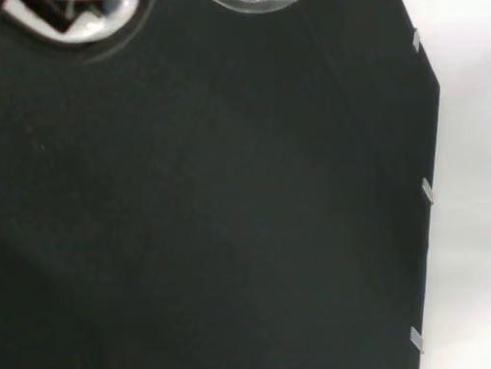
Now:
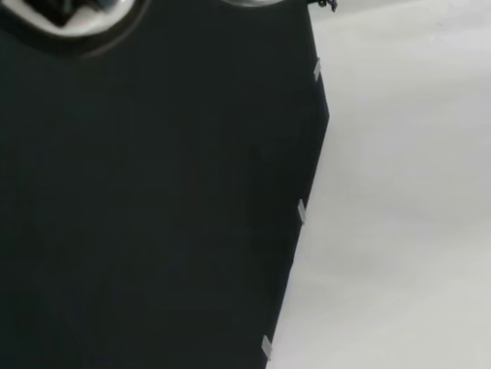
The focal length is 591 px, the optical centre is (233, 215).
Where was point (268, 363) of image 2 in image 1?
[421, 356]
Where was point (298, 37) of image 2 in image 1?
[389, 10]
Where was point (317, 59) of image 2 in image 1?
[414, 30]
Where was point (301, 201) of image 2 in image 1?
[425, 180]
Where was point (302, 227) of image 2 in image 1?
[431, 207]
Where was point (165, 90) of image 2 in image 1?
[256, 90]
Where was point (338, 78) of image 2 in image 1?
[442, 44]
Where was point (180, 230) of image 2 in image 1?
[297, 229]
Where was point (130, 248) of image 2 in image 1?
[249, 253]
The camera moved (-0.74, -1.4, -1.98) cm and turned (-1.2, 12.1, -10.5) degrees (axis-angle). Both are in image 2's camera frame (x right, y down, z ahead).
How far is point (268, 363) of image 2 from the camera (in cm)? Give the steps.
In image 1: (421, 356)
Lens distortion: small
Without the rotation = (421, 356) rotated by (1.2, -12.1, 10.5) degrees = (264, 357)
Shift in y = 357 - 363 = -6 px, too small to triangulate
Depth ≈ 85.2 cm
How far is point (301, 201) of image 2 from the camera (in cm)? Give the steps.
In image 1: (425, 180)
Lens distortion: small
Without the rotation = (425, 180) rotated by (1.2, -12.1, 10.5) degrees = (299, 192)
Shift in y = 192 - 201 = -9 px, too small to triangulate
Depth ≈ 100.1 cm
